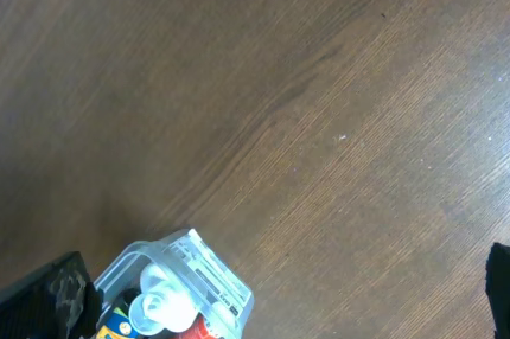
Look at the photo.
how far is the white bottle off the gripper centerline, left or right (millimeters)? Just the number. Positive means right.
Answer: -100
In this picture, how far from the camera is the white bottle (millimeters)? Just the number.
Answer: 349
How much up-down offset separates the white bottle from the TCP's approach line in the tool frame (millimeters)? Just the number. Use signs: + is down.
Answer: +221
